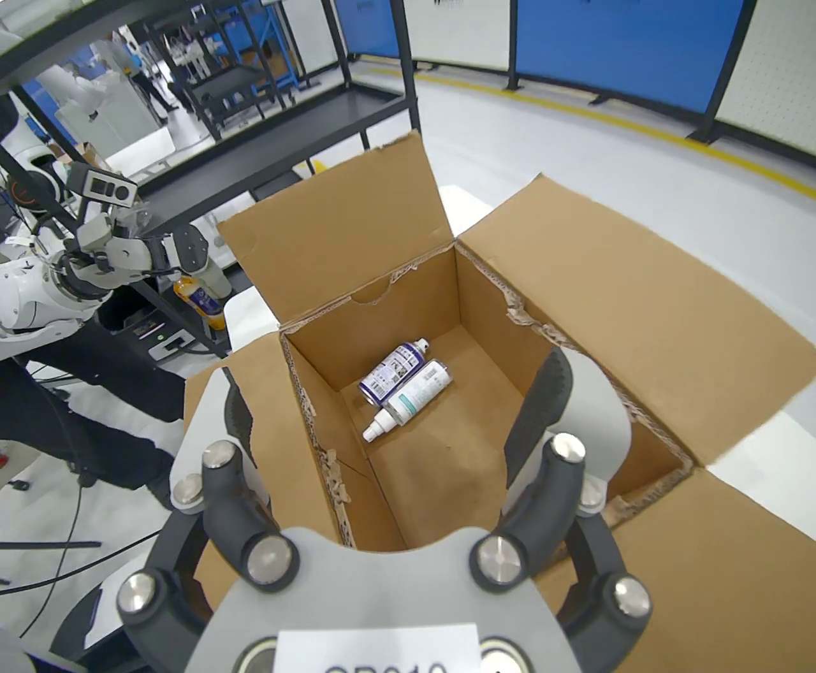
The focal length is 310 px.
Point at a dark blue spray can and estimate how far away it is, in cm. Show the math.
Pixel: (393, 372)
Edge pixels: (366, 398), (424, 340)
Span in pixels = sqrt((424 - 366)^2 + (398 - 340)^2) = 82 px
True span: about 11.5 cm
Distance = focal length * true span / span in pixels = 310 * 11.5 / 82 = 43.5 cm
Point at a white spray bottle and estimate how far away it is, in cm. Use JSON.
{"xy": [410, 397], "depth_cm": 38.6}
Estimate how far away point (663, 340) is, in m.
0.225
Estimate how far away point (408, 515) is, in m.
0.342
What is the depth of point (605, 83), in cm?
192.5
